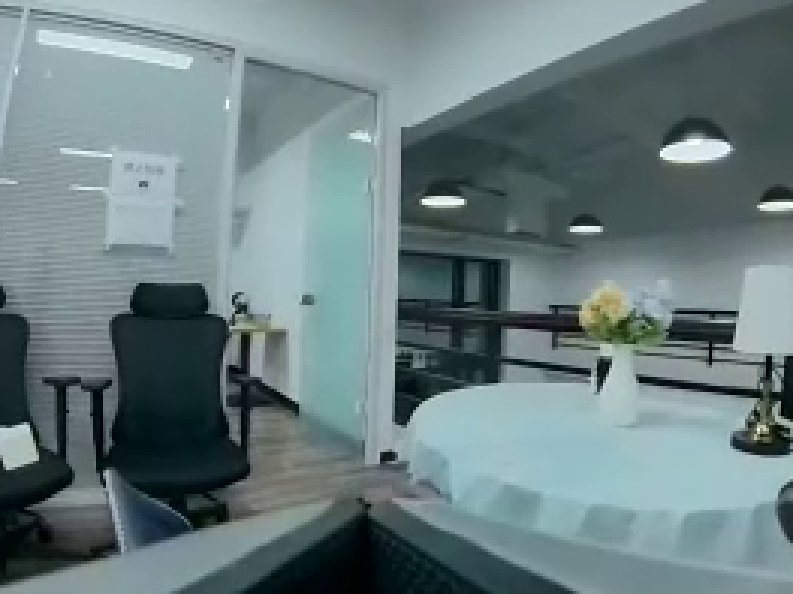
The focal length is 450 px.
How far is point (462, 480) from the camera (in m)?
0.77
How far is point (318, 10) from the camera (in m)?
2.56
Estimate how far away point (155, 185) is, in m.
2.07
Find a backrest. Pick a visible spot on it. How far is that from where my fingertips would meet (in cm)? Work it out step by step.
Where the fingertips would meet: pixel (396, 492), depth ≈ 11.0 cm
Backrest: pixel (170, 348), depth ≈ 187.8 cm
Forward = object depth - fingertip depth = 187.8 - 11.0 = 176.8 cm
Right of the fingertips ≈ -85.3 cm
Down from the fingertips ≈ 23.1 cm
Straight-line distance = √(forward² + right² + down²) = √(176.8² + (-85.3)² + 23.1²) = 197.7 cm
